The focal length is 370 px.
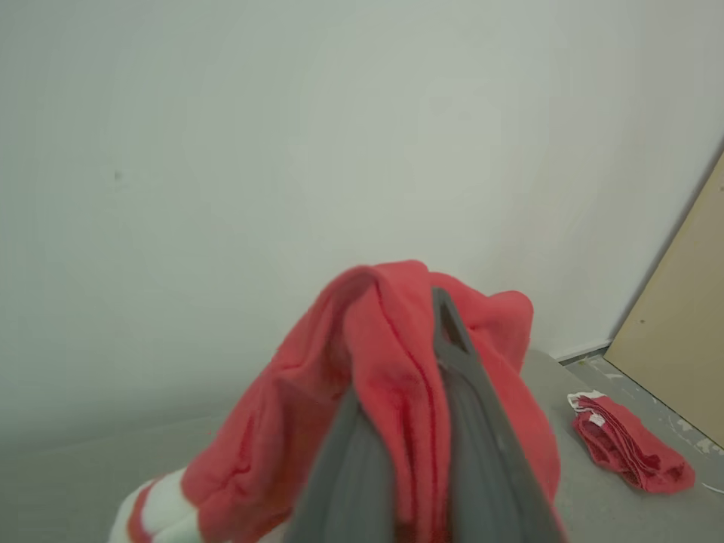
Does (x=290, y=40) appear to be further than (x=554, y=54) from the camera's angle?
No

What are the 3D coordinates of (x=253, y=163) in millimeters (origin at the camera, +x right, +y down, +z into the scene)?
(-142, -142, 504)

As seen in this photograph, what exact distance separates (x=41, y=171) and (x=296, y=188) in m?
0.276

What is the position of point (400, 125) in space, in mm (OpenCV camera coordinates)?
(60, -227, 575)

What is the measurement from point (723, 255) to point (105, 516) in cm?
147.2

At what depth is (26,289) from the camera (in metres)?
0.448

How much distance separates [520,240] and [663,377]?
0.828 m

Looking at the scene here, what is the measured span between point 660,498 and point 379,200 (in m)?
0.603

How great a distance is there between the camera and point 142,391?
0.566m

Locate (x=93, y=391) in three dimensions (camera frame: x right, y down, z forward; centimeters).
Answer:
(-37.3, 16.8, 53.2)

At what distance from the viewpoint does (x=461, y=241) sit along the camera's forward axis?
29.24 inches

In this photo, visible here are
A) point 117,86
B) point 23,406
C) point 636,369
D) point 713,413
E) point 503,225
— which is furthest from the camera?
point 636,369

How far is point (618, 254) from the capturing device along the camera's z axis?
1065mm

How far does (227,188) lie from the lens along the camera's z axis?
1.652 ft

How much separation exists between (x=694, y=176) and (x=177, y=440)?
155.9cm

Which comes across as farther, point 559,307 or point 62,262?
point 559,307

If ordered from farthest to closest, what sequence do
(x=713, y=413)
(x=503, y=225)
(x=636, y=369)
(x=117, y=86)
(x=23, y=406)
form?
(x=636, y=369), (x=713, y=413), (x=503, y=225), (x=23, y=406), (x=117, y=86)

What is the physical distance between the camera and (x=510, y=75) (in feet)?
2.033

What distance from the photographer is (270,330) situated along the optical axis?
625 mm

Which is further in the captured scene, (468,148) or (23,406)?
(468,148)

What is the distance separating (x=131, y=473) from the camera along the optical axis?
1.223 feet

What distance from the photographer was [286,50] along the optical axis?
46.4 centimetres

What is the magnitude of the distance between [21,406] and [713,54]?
1603 millimetres
